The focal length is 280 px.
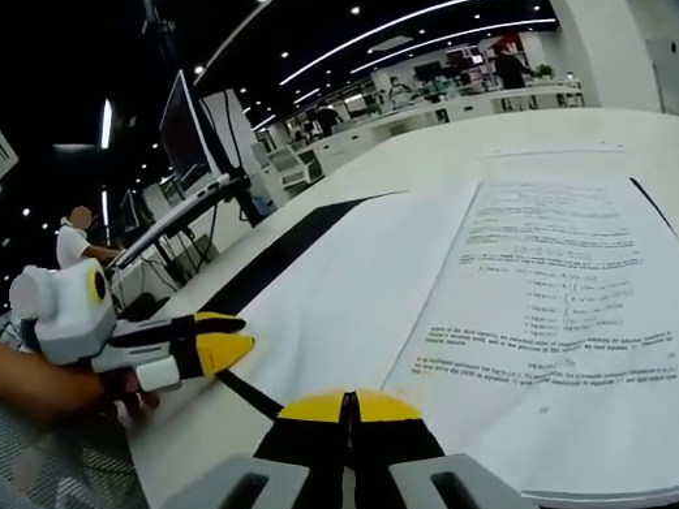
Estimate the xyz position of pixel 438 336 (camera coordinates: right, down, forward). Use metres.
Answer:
(0.050, 0.041, 0.128)

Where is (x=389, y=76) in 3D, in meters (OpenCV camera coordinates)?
(1.086, -4.068, 5.222)

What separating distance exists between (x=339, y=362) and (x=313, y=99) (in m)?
6.246

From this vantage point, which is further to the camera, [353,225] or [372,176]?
[372,176]

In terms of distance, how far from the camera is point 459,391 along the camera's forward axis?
0.315 feet

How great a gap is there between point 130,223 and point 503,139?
161.3 centimetres

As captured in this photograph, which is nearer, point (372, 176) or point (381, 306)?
point (381, 306)

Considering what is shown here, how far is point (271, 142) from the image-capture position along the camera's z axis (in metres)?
5.354

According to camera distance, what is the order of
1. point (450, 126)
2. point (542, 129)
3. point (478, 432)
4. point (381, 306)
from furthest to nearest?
point (450, 126), point (542, 129), point (381, 306), point (478, 432)

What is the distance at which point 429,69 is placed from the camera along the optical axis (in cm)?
438.0

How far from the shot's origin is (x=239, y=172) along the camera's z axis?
62.4cm

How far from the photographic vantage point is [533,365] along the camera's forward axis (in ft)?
0.287

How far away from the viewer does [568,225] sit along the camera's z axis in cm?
14.8

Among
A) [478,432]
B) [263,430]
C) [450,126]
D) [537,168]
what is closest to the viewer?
[478,432]

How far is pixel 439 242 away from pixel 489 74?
4.839 meters

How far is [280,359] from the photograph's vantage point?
16.8 cm

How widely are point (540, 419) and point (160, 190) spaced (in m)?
6.269

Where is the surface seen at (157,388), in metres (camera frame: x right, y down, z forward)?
(-0.128, 0.090, 0.143)

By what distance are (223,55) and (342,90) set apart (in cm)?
281.3

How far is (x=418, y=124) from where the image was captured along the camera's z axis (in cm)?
325.8

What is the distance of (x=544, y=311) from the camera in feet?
0.349

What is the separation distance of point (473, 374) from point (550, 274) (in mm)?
79
